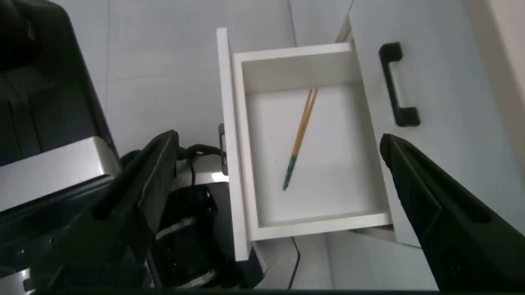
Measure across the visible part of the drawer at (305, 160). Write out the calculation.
Real span ~ 32.5 cm
Endpoints: (296, 47), (312, 233)
Apparent span = sqrt((312 - 296)**2 + (233 - 47)**2) = 187 px
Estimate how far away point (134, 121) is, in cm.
103.1
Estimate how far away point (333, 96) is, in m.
0.610
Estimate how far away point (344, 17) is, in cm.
48.1
